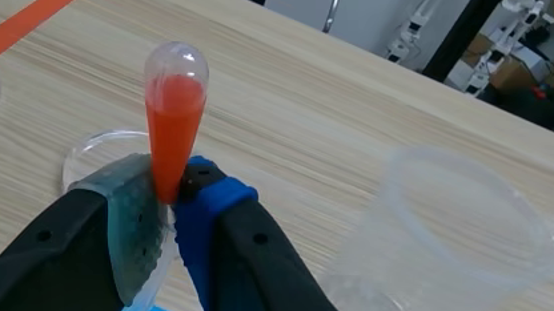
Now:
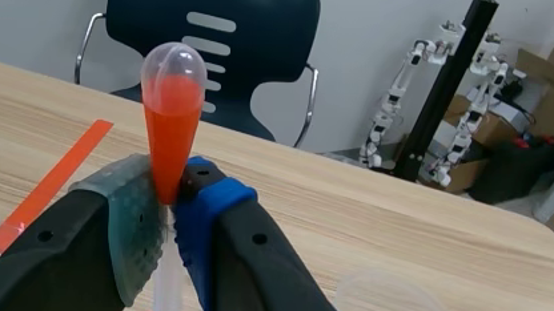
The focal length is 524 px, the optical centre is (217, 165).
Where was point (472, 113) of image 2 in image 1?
[494, 53]
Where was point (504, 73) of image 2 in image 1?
[537, 12]
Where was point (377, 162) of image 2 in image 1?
hidden
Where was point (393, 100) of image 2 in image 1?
[413, 28]
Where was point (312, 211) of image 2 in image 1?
[340, 100]
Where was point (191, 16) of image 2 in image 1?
out of view
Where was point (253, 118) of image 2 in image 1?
hidden
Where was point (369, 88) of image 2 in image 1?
[389, 14]
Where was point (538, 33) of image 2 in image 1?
out of view
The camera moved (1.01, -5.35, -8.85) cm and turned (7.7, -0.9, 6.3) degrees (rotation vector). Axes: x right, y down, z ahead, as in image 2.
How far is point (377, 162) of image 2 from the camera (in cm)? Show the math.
Match in image 1: hidden, so can't triangulate
Depth ≈ 179.7 cm
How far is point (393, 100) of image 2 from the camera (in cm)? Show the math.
Match in image 1: (413, 28)
Lens distortion: small
Without the rotation = (413, 28) rotated by (-7.7, 0.9, -6.3) degrees = (405, 80)
Parallax in y = 80 − 100 = -20 px
Pixels from centre = 80 − 165 = -85 px
Depth = (focal length × move down − pixels from centre × move ahead) ÷ parallax = (524 × (-5.35) − (-85) × (-8.85)) ÷ (-20) = (-2803.4 − 752.25) ÷ (-20) = -3555.65 ÷ (-20) = 177.8 cm
